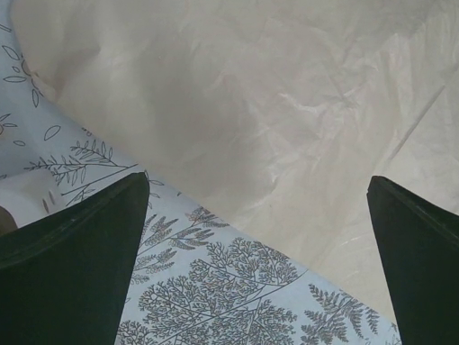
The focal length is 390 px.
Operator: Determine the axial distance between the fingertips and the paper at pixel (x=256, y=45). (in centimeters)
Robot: roughly 12.4 cm
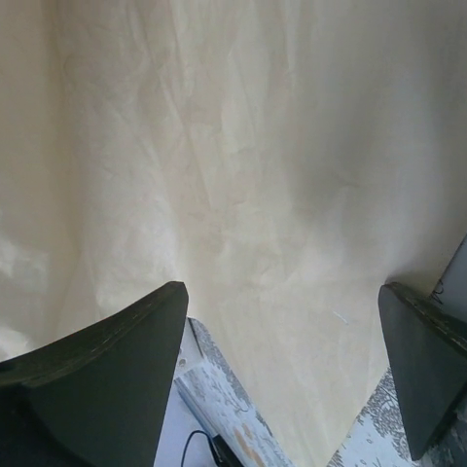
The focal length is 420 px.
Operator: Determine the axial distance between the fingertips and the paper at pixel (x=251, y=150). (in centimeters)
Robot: roughly 7.4 cm
